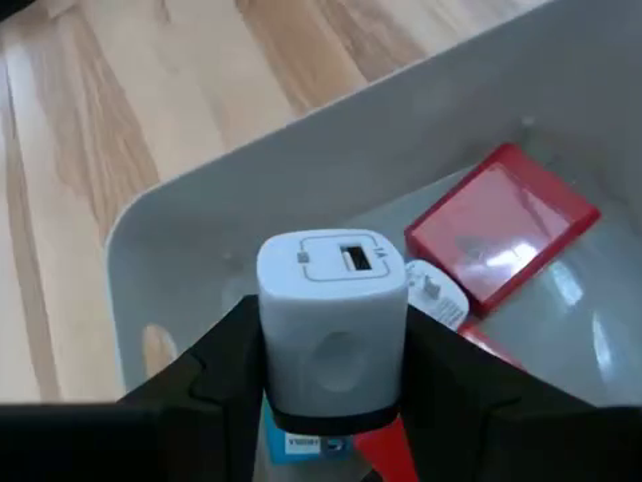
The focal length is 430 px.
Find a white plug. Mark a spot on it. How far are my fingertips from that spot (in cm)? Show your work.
Where the fingertips would meet: pixel (328, 316), depth: about 10.9 cm
White plug: pixel (329, 269), depth: about 8.1 cm
Forward = object depth - fingertip depth = 8.1 - 10.9 = -2.8 cm
Right of the fingertips: about -0.3 cm
Down from the fingertips: about -1.4 cm
Total distance = sqrt(forward^2 + right^2 + down^2) = sqrt((-2.8)^2 + (-0.3)^2 + (-1.4)^2) = 3.1 cm
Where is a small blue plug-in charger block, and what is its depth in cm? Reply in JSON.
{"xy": [293, 447], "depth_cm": 15.4}
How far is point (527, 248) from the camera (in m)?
0.157
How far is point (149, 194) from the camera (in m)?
0.150
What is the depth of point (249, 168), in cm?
15.4
